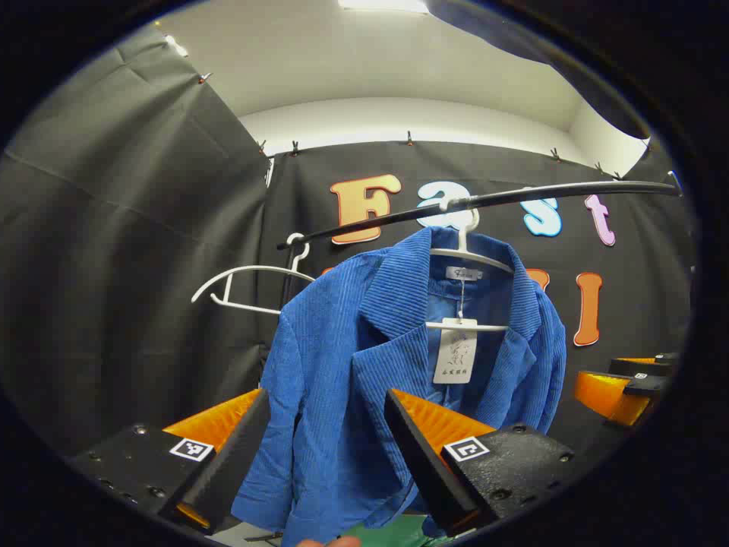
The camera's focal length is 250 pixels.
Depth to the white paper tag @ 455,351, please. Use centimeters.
25.6 cm
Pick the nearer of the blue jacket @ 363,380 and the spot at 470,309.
The blue jacket @ 363,380
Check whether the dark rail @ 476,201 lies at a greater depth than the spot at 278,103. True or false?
False
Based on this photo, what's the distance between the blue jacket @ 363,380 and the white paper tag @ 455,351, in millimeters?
122 mm
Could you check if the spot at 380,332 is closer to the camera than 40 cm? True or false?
True
